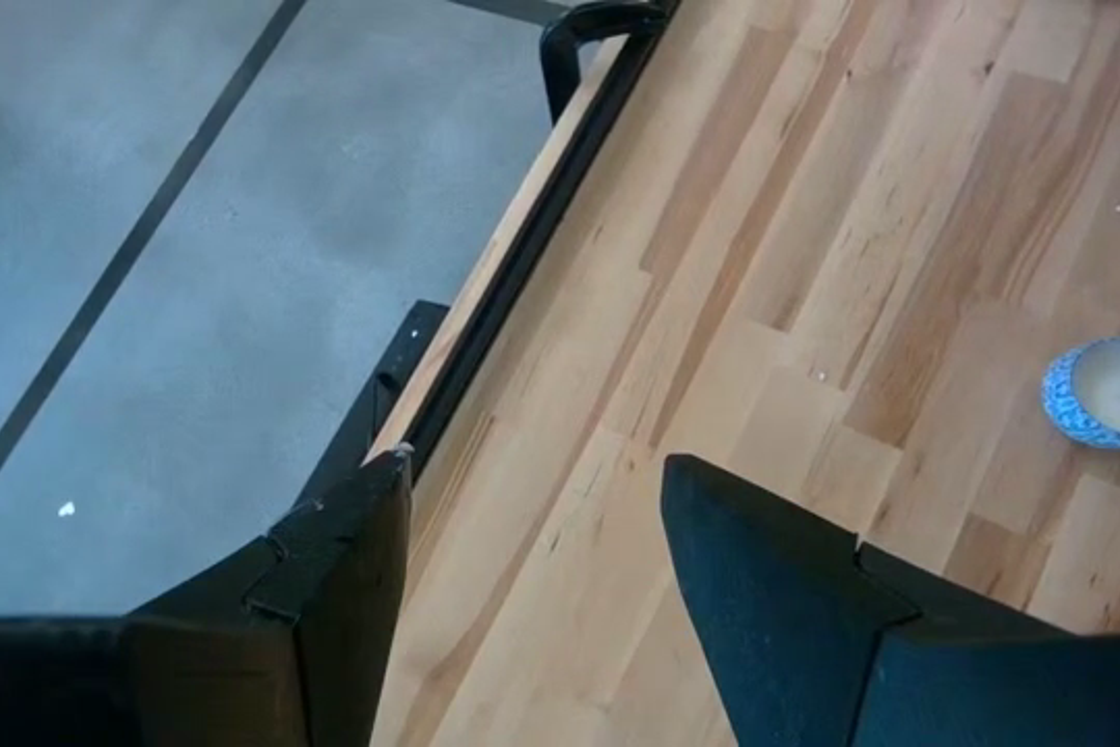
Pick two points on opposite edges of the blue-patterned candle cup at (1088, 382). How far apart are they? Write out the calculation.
Physical size ≈ 5.6 cm
Opposite edges: (1088, 345), (1088, 443)
Size in pixels = 443 − 345 = 98 px
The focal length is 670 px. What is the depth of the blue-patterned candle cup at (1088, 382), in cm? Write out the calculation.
Depth = focal length × physical size / size in pixels = 670 × 5.6 / 98 = 38.3 cm
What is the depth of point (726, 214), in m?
0.492
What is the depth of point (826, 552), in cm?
7.1
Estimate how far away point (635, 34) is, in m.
0.534
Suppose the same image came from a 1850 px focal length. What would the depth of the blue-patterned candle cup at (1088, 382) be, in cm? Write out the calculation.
Depth = focal length × physical size / size in pixels = 1850 × 5.6 / 98 = 105.7 cm
